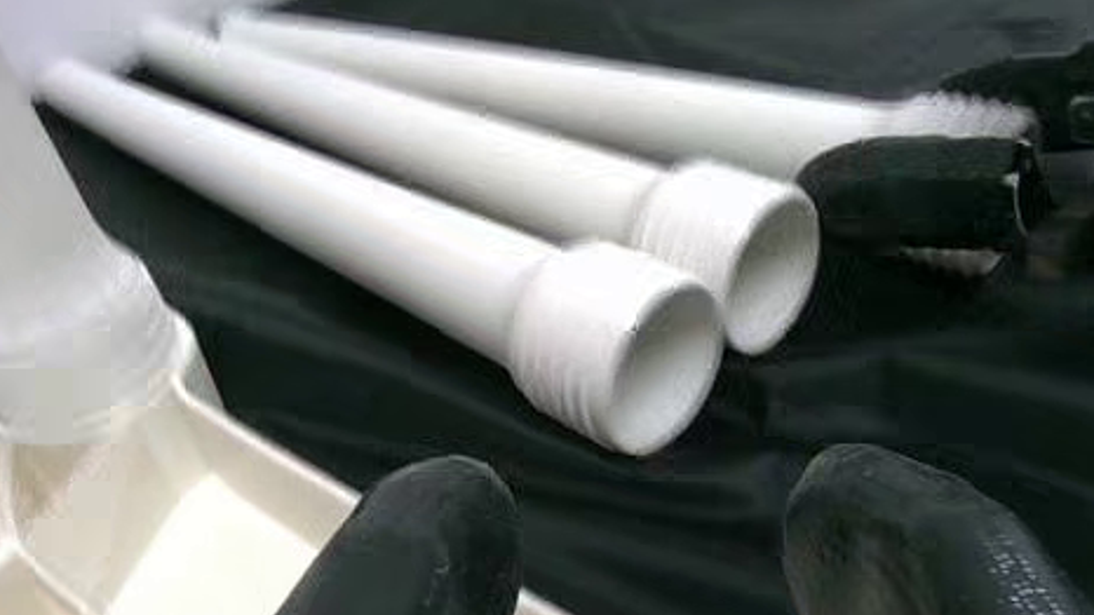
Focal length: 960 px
> How wide is the round corner socket seen at (616, 336), for grasping purposes?
The real-world width of the round corner socket seen at (616, 336) is close to 5.1 cm.
